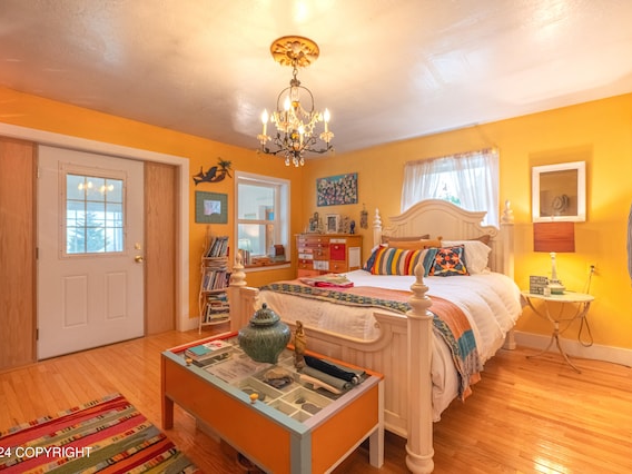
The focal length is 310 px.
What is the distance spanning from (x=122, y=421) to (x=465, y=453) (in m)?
2.02

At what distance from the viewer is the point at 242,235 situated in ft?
15.2

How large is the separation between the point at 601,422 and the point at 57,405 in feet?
11.6

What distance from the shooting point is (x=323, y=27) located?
71.9 inches

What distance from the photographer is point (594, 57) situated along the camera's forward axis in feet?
6.90

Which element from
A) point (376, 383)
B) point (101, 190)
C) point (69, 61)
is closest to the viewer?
point (376, 383)

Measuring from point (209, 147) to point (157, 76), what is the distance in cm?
165

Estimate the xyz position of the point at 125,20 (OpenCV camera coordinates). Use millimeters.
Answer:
(-1079, -1228, 1806)

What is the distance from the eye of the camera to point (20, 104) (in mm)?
2769

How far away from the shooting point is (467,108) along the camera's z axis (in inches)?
116

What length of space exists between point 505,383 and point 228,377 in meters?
2.11

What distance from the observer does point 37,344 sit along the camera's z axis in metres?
2.95

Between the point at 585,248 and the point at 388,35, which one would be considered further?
the point at 585,248

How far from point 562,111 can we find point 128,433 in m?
4.33

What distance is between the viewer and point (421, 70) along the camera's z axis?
229 centimetres

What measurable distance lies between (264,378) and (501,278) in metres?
2.35

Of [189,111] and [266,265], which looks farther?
[266,265]

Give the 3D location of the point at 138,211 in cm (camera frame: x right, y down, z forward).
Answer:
(-199, -28, 358)

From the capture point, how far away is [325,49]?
204 centimetres

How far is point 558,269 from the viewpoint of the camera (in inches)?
116

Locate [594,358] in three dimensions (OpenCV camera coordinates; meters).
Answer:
(2.55, 1.11, 2.75)

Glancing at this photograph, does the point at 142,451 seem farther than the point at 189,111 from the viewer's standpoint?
No

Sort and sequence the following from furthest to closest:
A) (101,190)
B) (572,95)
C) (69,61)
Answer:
(101,190) > (572,95) > (69,61)
